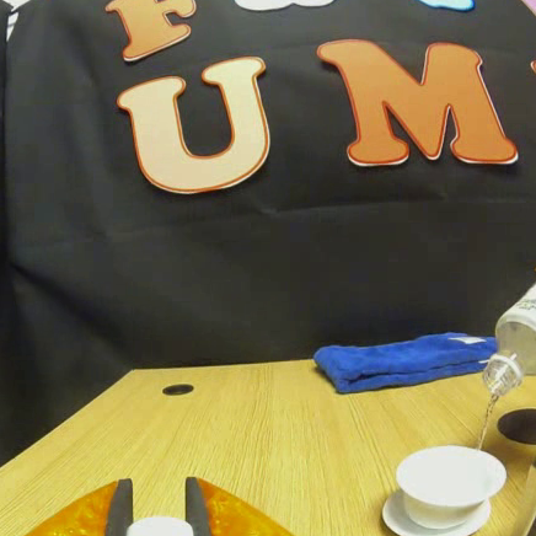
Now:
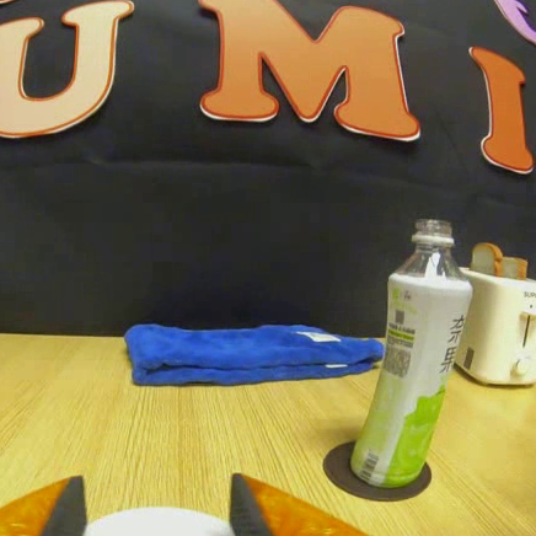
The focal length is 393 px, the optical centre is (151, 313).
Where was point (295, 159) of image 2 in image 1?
[429, 192]
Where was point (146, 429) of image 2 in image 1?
[369, 425]
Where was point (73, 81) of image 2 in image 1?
[232, 140]
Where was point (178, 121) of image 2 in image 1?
[327, 168]
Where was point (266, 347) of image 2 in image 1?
[431, 352]
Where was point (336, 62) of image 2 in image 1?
[441, 101]
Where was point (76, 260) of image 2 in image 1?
[265, 296]
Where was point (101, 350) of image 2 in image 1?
[294, 371]
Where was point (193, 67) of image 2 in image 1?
[330, 118]
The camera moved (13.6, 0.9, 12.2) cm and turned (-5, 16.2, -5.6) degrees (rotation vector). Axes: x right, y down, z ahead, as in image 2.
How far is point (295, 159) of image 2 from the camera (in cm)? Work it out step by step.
Match in image 1: (429, 192)
Lens distortion: too large to triangulate
Depth by eye ≈ 53.6 cm
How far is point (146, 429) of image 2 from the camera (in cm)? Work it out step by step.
Match in image 1: (369, 425)
Lens distortion: too large to triangulate
Depth by eye ≈ 38.5 cm
